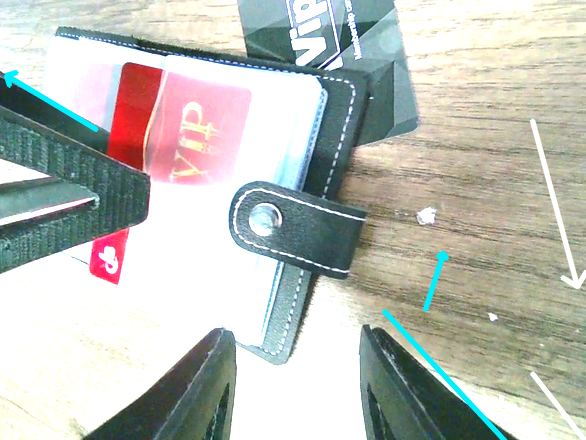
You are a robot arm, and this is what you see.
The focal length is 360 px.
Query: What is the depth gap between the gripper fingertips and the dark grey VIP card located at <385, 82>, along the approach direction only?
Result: Roughly 5.1 centimetres.
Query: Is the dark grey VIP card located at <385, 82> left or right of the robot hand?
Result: right
